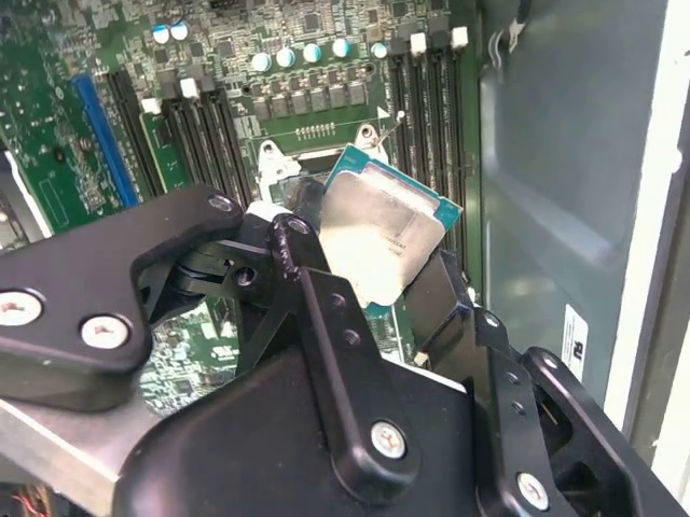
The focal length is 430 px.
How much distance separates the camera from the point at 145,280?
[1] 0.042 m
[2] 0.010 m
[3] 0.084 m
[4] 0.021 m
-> [3] 0.084 m
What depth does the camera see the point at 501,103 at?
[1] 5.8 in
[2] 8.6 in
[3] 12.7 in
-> [2] 8.6 in
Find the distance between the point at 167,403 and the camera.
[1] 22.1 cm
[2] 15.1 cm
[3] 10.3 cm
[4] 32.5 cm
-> [4] 32.5 cm
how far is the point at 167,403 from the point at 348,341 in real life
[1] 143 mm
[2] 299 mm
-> [2] 299 mm
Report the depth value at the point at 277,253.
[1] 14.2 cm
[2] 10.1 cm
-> [2] 10.1 cm
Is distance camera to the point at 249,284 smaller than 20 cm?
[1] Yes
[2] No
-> [1] Yes
